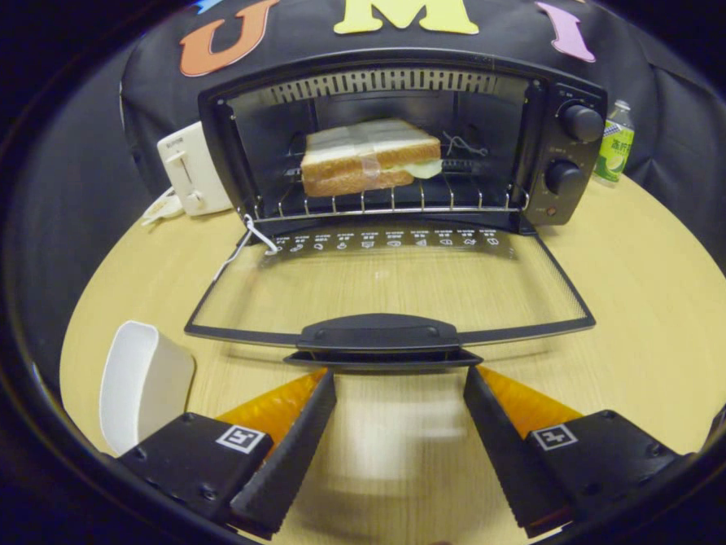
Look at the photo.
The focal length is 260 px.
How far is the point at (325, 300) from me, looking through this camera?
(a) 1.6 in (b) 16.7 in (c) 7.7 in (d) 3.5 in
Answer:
c
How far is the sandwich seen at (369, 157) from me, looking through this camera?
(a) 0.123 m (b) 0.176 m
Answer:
b
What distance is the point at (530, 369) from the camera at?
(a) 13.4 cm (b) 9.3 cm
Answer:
a
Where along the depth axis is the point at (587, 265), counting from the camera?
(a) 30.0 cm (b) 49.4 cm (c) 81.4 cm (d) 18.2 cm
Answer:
d
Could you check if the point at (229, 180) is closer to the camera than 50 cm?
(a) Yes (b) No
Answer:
a
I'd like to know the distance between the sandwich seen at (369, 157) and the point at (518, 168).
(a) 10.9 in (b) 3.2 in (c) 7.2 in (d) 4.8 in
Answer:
d
